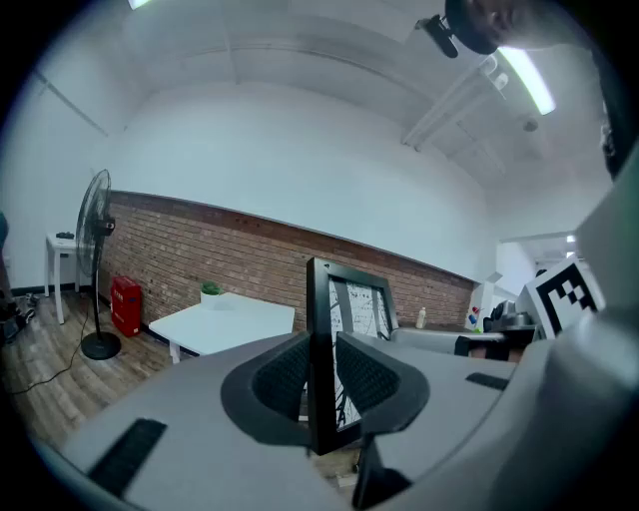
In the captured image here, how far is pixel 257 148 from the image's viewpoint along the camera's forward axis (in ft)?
3.587

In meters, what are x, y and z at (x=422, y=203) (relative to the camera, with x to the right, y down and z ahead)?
(1.082, -0.575, 1.399)

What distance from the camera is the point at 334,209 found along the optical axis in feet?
3.959

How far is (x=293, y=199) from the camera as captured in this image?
114.3cm

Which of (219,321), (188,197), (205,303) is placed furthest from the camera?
(188,197)

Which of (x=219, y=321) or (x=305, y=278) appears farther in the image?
(x=305, y=278)

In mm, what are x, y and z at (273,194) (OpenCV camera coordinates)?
(-389, -495, 1114)

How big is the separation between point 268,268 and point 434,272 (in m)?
1.838

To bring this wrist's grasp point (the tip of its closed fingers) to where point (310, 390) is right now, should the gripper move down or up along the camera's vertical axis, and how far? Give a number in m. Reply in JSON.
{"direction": "down", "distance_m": 0.053}

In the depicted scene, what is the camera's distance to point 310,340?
106 millimetres

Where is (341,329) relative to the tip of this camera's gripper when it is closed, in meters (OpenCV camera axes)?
(0.009, 0.009, 0.009)

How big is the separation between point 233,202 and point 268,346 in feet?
4.186

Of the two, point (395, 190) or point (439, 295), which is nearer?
point (395, 190)

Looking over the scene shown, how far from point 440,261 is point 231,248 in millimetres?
2108

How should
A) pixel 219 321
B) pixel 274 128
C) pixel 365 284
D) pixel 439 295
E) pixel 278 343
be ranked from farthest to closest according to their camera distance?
1. pixel 439 295
2. pixel 274 128
3. pixel 219 321
4. pixel 365 284
5. pixel 278 343

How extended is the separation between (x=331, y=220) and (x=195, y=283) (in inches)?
51.30

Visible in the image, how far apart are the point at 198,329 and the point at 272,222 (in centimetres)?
96.0

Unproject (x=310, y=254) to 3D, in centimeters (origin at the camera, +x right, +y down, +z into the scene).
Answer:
(-10.4, -2.0, 128.3)

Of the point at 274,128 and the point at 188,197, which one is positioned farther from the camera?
the point at 274,128

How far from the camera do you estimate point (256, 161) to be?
1.091 metres

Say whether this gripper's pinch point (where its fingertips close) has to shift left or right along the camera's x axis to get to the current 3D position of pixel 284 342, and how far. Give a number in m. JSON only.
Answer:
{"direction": "left", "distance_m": 0.033}

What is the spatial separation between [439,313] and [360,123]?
2453 millimetres

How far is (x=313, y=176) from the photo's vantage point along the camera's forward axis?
1.179 m

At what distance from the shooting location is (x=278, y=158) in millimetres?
1126

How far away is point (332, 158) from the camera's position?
3.996 feet

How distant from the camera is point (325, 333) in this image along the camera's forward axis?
0.111 meters

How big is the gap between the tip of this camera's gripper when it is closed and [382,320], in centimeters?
6.7
